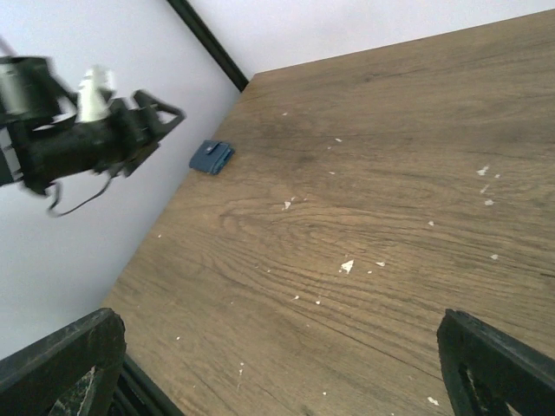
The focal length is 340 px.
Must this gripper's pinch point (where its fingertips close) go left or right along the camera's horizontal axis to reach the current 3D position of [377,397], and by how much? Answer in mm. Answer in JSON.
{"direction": "right", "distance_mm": 98}

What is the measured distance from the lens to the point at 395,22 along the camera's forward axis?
600mm

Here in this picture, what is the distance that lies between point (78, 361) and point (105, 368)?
14 millimetres

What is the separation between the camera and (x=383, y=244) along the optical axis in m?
0.414

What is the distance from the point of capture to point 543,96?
404mm

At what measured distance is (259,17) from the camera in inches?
29.06

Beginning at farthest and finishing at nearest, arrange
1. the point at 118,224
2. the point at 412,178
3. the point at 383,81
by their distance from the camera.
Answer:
1. the point at 118,224
2. the point at 383,81
3. the point at 412,178

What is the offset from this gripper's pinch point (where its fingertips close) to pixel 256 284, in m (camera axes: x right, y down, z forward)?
(-0.030, 0.077, 0.397)

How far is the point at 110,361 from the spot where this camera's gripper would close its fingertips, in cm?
4.6

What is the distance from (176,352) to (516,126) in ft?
1.806

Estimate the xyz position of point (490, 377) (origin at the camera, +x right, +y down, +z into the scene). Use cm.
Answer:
(4.7, 3.7, 7.3)

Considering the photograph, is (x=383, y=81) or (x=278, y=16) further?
(x=278, y=16)

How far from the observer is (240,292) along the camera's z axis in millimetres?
500

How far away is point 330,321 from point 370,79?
44.0 cm

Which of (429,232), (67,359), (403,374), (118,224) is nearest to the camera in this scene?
(67,359)

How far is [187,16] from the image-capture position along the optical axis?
0.804 metres

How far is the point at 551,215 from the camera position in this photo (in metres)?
0.329

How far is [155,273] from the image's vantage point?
648 millimetres

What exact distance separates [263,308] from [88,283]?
480 millimetres

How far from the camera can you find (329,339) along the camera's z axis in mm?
385

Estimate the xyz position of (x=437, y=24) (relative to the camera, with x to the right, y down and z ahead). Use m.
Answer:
(0.274, -0.311, 0.568)

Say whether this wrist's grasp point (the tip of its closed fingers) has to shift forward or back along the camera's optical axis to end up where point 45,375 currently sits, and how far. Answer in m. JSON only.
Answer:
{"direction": "back", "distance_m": 0.030}

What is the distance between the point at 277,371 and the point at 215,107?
71.2 centimetres

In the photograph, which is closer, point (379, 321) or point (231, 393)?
point (379, 321)

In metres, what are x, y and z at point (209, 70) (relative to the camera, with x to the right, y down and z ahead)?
(-0.174, -0.361, 0.885)
